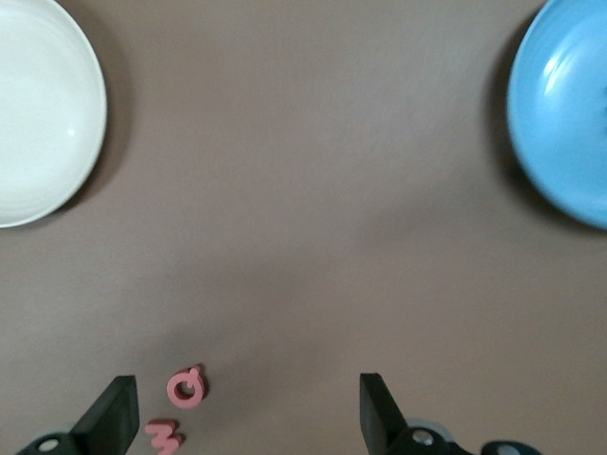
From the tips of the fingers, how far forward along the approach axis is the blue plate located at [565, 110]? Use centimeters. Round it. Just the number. 16
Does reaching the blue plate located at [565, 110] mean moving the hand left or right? right
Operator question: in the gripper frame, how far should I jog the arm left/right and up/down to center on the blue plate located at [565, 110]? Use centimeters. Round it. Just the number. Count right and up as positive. 23, 14
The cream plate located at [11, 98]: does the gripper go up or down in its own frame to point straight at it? up
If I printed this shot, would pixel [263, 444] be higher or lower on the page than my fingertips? lower
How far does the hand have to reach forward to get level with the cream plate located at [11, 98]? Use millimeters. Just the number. 200
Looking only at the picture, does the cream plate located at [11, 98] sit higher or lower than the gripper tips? higher
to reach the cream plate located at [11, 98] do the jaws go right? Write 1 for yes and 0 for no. 0
